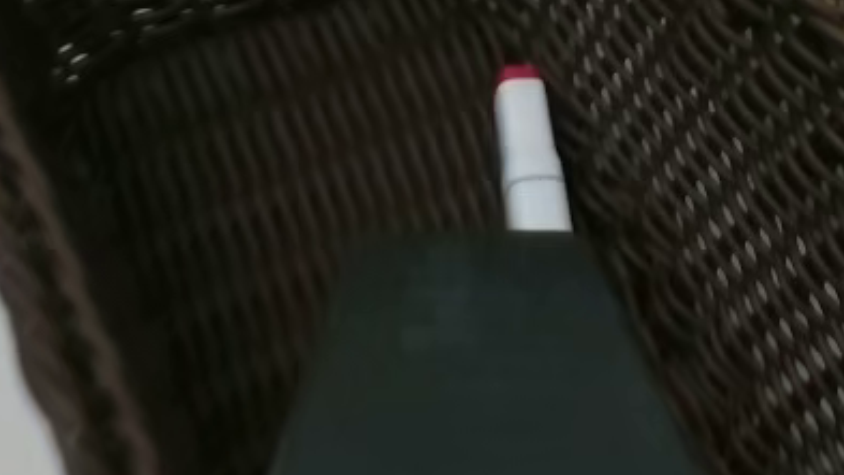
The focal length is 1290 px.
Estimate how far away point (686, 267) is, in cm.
34.6
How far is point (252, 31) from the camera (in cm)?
37.1
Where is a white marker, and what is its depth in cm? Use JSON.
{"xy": [533, 175], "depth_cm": 35.0}
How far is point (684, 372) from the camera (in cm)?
35.7
